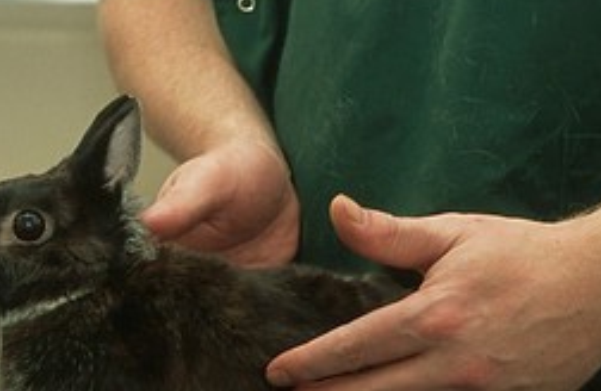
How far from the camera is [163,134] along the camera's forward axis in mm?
1217

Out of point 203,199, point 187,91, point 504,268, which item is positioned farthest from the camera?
point 187,91

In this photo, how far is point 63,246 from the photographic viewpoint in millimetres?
831

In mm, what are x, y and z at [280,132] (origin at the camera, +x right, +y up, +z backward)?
(-15, 47, -1135)

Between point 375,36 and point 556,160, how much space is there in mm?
153

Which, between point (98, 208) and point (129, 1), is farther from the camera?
point (129, 1)

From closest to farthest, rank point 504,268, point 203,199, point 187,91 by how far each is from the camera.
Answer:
point 504,268 → point 203,199 → point 187,91

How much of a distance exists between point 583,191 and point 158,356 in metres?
0.33

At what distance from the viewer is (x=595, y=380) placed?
995mm

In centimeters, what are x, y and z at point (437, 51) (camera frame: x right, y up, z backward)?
(9, 10, -104)

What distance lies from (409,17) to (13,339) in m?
0.37

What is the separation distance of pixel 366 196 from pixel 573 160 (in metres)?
0.15

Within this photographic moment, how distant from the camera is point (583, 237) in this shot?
2.74ft

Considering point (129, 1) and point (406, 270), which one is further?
point (129, 1)

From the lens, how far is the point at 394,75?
105 cm

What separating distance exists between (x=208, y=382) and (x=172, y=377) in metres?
0.02

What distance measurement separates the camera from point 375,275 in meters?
0.99

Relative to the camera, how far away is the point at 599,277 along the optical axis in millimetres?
829

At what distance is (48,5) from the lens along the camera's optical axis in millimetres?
2495

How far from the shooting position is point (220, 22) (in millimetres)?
1204

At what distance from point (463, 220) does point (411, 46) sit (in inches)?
9.3

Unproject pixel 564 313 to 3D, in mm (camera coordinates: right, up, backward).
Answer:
(140, -63, -825)

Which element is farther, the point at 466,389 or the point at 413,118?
the point at 413,118
